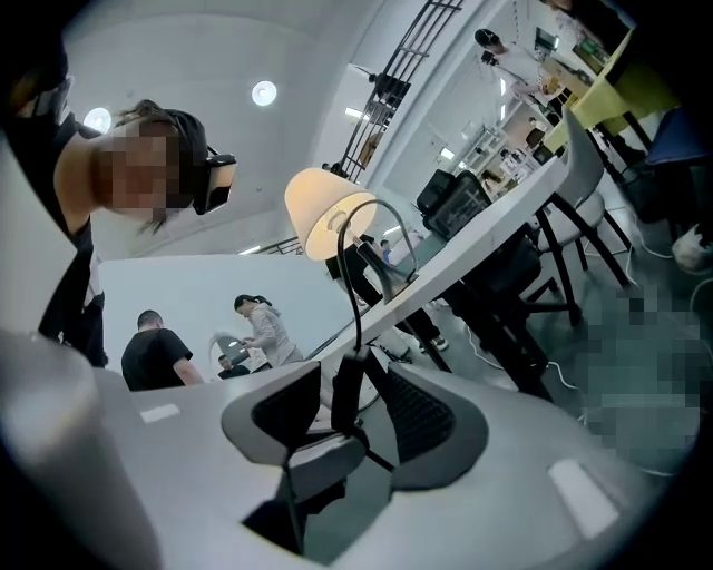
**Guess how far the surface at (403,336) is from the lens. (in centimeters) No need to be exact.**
It's about 211 cm away.

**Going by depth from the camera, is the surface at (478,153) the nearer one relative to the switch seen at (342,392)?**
no

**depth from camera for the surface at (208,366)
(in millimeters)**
Roughly 1424 mm from the viewpoint.

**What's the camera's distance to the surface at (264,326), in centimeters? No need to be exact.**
Estimated at 120 cm.

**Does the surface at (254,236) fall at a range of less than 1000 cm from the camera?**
yes

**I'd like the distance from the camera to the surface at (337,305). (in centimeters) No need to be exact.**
The surface at (337,305) sits about 253 cm away.

